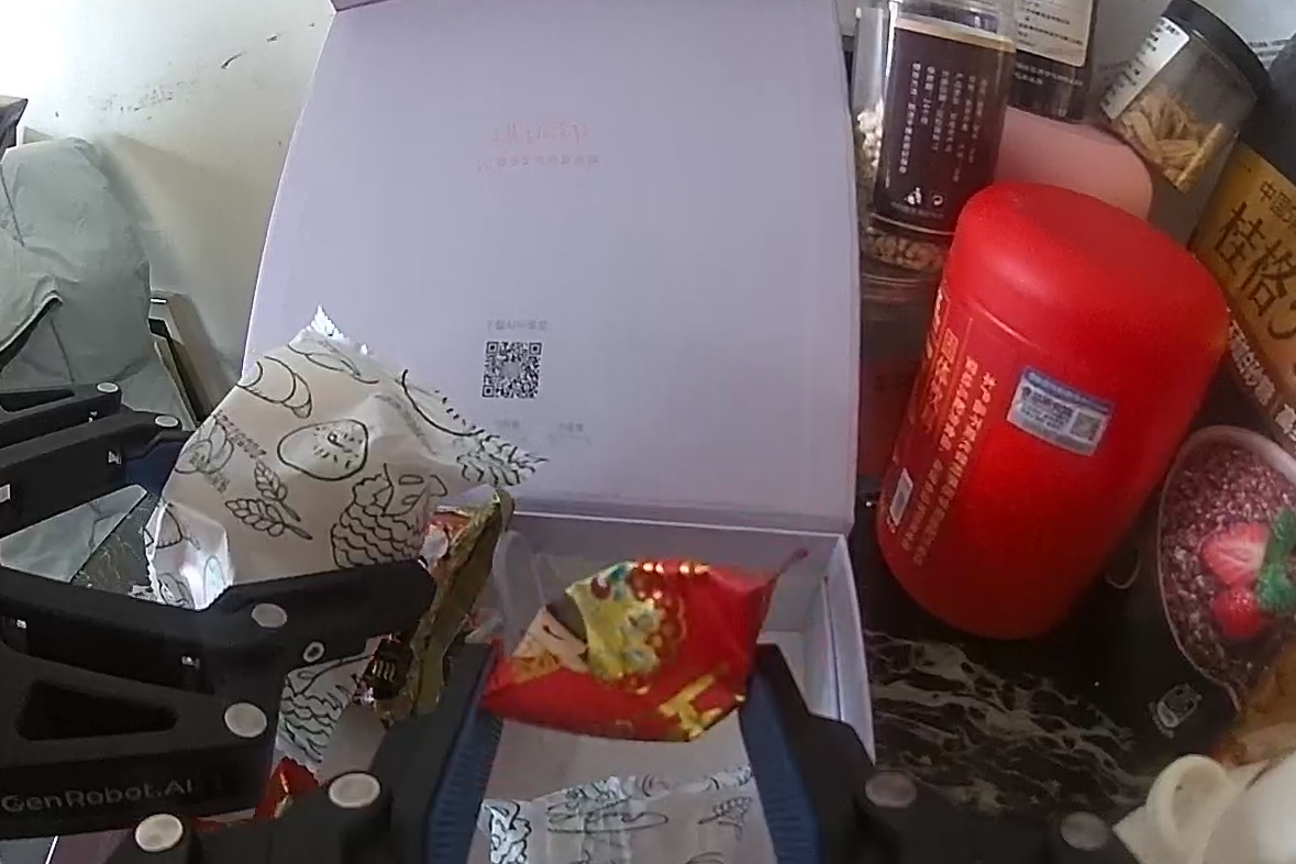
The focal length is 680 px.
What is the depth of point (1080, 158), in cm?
19.6
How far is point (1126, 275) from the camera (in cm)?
14.2
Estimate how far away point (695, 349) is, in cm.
20.9
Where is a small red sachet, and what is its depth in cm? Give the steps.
Position in the image: (645, 649)
Opposite edges: (526, 632), (751, 664)
Size in pixels = sqrt((751 - 526)^2 + (664 - 632)^2) = 227 px
Real size: about 3.8 cm
Distance = focal length * real size / size in pixels = 680 * 3.8 / 227 = 11.4 cm
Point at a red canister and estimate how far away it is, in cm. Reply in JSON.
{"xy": [1078, 331], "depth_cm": 14.7}
